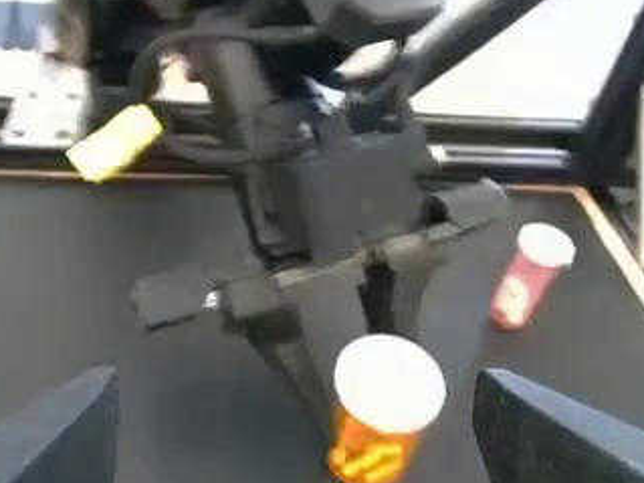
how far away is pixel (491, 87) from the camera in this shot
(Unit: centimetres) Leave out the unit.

62.9

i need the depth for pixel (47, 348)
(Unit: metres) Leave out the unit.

0.344

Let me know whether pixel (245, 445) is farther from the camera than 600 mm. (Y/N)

N.

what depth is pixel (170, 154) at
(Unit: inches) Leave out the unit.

19.3

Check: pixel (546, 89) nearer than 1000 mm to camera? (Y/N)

Y.

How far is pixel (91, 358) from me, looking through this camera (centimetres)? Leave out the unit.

34.4

